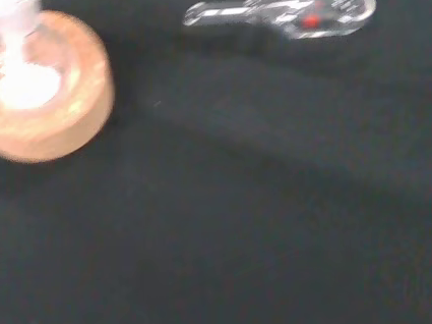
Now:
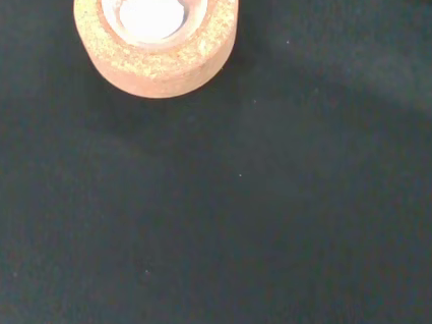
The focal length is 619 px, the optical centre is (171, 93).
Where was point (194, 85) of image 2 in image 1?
[74, 145]
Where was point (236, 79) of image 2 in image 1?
[112, 139]
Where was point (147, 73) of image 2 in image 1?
[25, 134]
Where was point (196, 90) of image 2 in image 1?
[77, 150]
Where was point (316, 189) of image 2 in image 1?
[189, 231]
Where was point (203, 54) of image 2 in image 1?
[77, 113]
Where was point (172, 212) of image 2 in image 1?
[54, 267]
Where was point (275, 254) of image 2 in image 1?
[154, 296]
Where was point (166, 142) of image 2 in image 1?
[48, 201]
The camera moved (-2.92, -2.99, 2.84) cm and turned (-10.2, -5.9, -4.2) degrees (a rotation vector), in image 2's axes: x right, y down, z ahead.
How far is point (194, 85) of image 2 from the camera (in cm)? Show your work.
In image 1: (74, 145)
Lens distortion: small
Corrected for the turn = (74, 145) rotated by (10.2, 5.9, 4.2) degrees = (139, 30)
Disparity in x = 139 − 194 = -55 px
Pixels from centre = 139 − 171 = -32 px
Depth = (focal length × move right − pixels from centre × move ahead) / disparity = (619 × (-2.92) − (-32) × 2.84) / (-55) = (-1807.48 − (-90.88)) / (-55) = -1716.6 / (-55) = 31.2 cm
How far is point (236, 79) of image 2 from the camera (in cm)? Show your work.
In image 1: (112, 139)
Lens distortion: small
Corrected for the turn = (112, 139) rotated by (10.2, 5.9, 4.2) degrees = (177, 26)
Disparity in x = 177 − 236 = -59 px
Pixels from centre = 177 − 171 = 6 px
Depth = (focal length × move right − pixels from centre × move ahead) / disparity = (619 × (-2.92) − 6 × 2.84) / (-59) = (-1807.48 − 17.04) / (-59) = -1824.52 / (-59) = 30.9 cm
